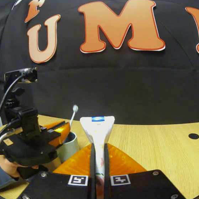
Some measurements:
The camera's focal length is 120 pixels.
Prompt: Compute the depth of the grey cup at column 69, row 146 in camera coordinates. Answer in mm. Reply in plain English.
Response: From the viewpoint of this photo, the grey cup at column 69, row 146 is 263 mm away.

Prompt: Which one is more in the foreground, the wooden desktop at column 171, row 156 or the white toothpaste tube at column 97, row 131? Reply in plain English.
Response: Measured from the camera, the closer of the wooden desktop at column 171, row 156 and the white toothpaste tube at column 97, row 131 is the white toothpaste tube.

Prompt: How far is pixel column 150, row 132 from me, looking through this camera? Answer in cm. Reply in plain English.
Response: Pixel column 150, row 132 has a depth from the camera of 43.5 cm.

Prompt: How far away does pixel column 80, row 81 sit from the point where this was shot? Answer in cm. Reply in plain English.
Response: The camera sees pixel column 80, row 81 at a depth of 52.4 cm.

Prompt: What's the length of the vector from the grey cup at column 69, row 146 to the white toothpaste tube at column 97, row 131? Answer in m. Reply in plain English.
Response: The straight-line distance between the grey cup at column 69, row 146 and the white toothpaste tube at column 97, row 131 is 0.161 m.

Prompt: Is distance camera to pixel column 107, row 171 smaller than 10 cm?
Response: yes

